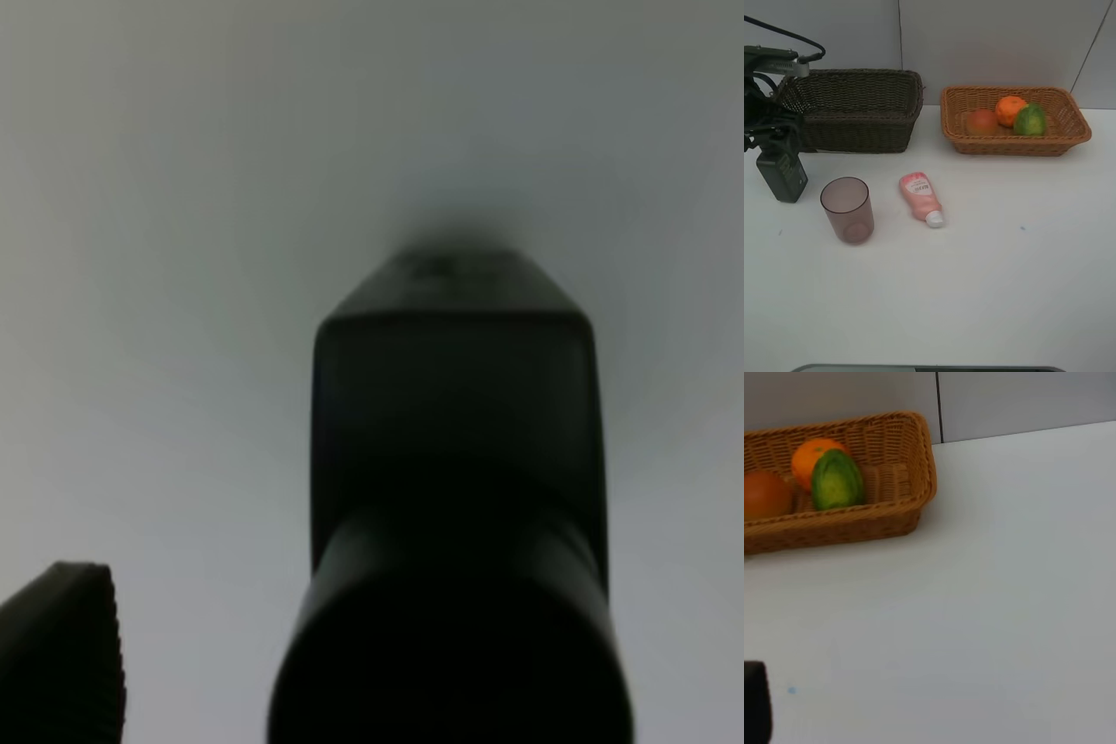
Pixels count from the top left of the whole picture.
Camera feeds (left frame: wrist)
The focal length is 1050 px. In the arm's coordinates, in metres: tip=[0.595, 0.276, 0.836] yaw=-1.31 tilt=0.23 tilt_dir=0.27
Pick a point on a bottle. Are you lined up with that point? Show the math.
Bottle: at (459, 432)
Going straight down, the gripper lands at: (459, 591)
Error right in the picture ≈ 0.000 m
Error up in the picture ≈ 0.016 m
Picture right, in the arm's axes = (cos(yaw), sin(yaw)) = (cos(-1.31), sin(-1.31)) = (0.258, -0.966)
Picture up, in the arm's axes = (-sin(yaw), cos(yaw)) = (0.966, 0.258)
Move = error right × picture right + error up × picture up = 0.000 × (0.258, -0.966) + 0.016 × (0.966, 0.258) = (0.015, 0.004) m
Goal = tip + move = (0.595, 0.276) + (0.015, 0.004) = (0.610, 0.280) m
Length of the move = √(0.015² + 0.004²) = 0.016 m
Lined up (within 0.02 m)? 0.016 < 0.02, so yes
